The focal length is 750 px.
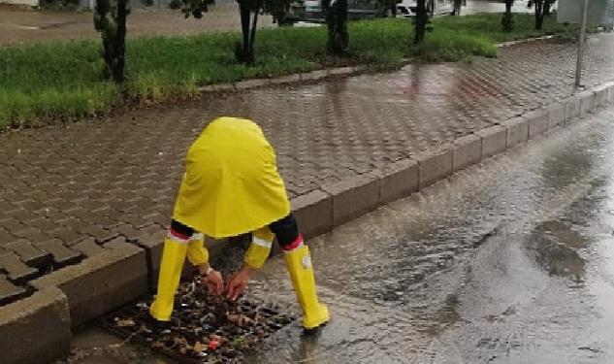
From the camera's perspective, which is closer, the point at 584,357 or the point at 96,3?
the point at 584,357

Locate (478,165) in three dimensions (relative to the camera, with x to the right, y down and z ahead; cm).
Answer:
(172, -16, 752)

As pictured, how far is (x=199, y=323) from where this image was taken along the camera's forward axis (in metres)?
3.99

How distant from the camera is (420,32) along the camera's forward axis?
46.3ft

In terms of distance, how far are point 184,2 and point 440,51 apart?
16.5ft

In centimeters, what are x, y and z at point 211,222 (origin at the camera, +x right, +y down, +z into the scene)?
(-46, 20, 364)

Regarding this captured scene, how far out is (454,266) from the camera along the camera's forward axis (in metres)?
4.95

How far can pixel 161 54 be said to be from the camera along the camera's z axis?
1139 centimetres

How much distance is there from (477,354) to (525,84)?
315 inches

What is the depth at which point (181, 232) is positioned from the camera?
151 inches

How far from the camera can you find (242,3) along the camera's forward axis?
10.8 meters

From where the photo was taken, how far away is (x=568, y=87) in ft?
36.2

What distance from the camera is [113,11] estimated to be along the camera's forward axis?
897cm

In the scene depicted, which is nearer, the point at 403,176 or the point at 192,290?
the point at 192,290

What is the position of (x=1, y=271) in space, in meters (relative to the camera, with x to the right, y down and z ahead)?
(-1.59, 0.47, 3.92)

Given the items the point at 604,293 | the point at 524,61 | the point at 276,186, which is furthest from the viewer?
the point at 524,61

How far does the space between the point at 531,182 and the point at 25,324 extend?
4.90 m

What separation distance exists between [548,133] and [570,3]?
3299 mm

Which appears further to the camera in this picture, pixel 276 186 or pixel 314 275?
pixel 314 275

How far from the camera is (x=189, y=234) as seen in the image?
3855 millimetres

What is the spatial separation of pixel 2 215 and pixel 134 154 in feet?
5.75

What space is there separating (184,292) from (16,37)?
1225cm

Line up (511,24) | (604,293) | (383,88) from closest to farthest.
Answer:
1. (604,293)
2. (383,88)
3. (511,24)
